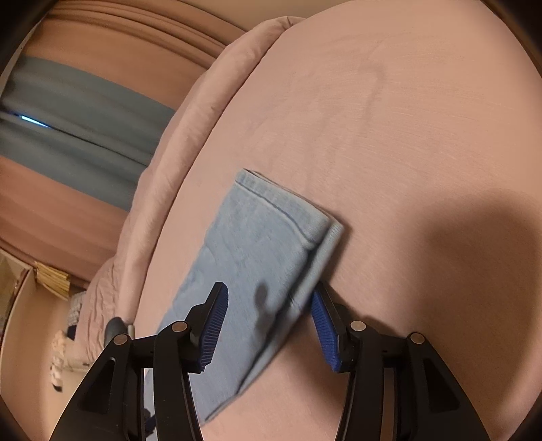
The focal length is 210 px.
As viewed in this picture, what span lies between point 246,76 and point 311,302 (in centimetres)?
47.7

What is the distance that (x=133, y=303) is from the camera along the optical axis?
56.2 cm

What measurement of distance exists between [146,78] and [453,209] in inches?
47.40

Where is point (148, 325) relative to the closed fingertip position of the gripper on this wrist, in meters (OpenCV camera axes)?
(-0.311, 0.199, 0.297)

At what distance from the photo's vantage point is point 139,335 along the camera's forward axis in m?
0.50

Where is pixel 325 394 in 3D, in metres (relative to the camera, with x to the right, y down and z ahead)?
(0.029, 0.090, 0.088)

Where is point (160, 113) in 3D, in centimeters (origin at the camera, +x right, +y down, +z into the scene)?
(-56.2, -59.0, 82.8)

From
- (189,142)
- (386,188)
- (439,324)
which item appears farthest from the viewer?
(189,142)

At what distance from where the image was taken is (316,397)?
9.0 centimetres

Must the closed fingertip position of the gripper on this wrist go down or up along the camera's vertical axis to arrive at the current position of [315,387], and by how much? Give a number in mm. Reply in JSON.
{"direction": "down", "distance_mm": 52}

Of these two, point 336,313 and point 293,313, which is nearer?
point 336,313

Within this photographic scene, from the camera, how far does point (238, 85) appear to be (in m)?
0.38

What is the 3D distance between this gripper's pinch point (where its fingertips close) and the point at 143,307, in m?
0.57

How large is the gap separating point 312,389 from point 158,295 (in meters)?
0.42

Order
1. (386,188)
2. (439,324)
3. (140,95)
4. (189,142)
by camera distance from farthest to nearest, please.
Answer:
(140,95)
(189,142)
(386,188)
(439,324)

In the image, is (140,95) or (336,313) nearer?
(336,313)

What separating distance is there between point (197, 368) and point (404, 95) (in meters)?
0.19

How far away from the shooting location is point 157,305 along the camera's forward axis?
15.64 inches

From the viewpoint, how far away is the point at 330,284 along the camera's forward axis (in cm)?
11.3

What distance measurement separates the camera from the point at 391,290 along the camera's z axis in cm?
8.6

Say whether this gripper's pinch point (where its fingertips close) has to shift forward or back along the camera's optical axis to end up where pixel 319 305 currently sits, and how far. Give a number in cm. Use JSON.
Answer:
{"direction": "back", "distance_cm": 3.2}

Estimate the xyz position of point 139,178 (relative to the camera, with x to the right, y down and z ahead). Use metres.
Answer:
(-0.683, -0.272, 0.910)

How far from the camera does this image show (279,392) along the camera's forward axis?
10.9 centimetres

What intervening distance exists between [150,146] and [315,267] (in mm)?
1101

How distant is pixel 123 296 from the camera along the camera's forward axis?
0.56 meters

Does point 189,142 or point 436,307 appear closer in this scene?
point 436,307

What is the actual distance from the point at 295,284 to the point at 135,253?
55.4 cm
